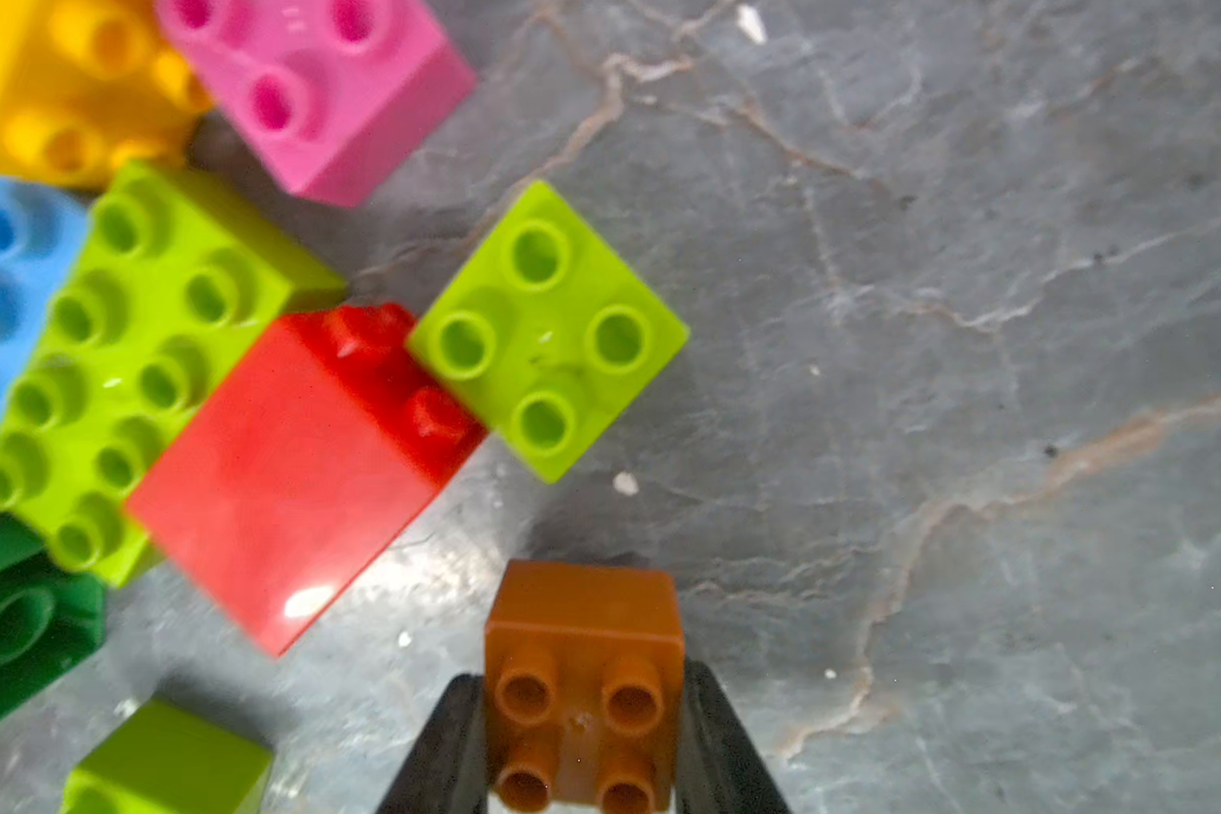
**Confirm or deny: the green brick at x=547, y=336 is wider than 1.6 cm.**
yep

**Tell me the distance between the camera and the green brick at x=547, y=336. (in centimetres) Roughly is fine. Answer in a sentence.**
The green brick at x=547, y=336 is at a depth of 8 cm.

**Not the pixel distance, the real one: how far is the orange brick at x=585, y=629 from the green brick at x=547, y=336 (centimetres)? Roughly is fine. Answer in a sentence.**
The 3D distance between the orange brick at x=585, y=629 and the green brick at x=547, y=336 comes to 4 cm.

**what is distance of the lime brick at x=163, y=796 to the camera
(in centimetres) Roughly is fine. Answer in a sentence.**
Along the camera's viewing axis, the lime brick at x=163, y=796 is 11 cm out.

